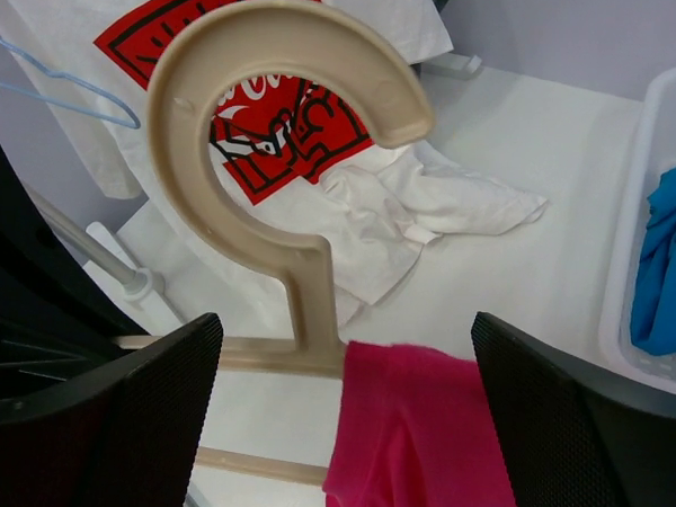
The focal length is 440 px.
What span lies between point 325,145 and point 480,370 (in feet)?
1.55

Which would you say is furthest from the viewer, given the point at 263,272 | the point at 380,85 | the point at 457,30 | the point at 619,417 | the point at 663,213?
the point at 457,30

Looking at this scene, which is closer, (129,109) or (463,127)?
(129,109)

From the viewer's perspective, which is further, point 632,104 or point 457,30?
point 457,30

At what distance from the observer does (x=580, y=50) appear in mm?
560

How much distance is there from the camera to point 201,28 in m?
0.10

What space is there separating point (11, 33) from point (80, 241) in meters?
0.23

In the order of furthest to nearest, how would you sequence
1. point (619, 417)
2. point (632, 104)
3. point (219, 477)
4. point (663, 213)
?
point (632, 104) > point (219, 477) > point (663, 213) > point (619, 417)

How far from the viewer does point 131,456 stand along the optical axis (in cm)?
8.9

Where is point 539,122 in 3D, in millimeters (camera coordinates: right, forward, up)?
(274, 595, 179)

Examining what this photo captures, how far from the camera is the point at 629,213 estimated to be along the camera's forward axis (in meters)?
0.38

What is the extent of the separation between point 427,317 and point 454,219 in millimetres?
122

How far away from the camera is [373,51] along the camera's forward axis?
0.333 ft

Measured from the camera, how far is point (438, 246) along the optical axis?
21.52 inches

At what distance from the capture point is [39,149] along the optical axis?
25.84 inches

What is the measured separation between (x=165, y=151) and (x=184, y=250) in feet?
1.94

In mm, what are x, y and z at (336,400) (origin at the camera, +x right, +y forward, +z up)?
(-2, 486, -163)

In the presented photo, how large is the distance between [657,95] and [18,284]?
54.5 cm

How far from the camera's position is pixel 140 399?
9.4 centimetres

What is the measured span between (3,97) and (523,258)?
69.9cm

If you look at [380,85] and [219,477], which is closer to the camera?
[380,85]

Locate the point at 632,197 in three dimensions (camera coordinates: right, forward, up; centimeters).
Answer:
(26.5, 38.8, 5.0)

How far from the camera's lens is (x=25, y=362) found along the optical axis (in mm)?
172
